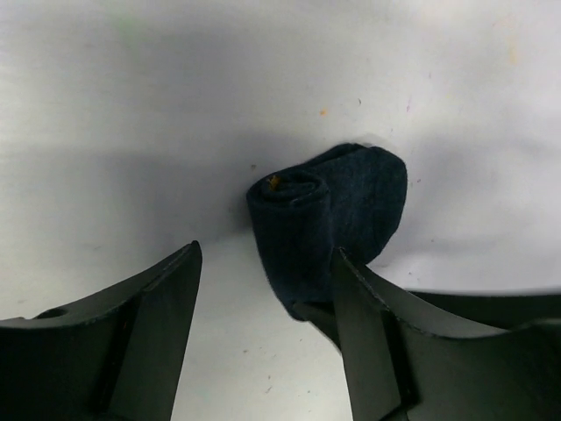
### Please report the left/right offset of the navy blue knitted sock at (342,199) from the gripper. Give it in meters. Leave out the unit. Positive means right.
0.04

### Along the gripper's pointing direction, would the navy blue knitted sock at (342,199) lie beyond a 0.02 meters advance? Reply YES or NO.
YES

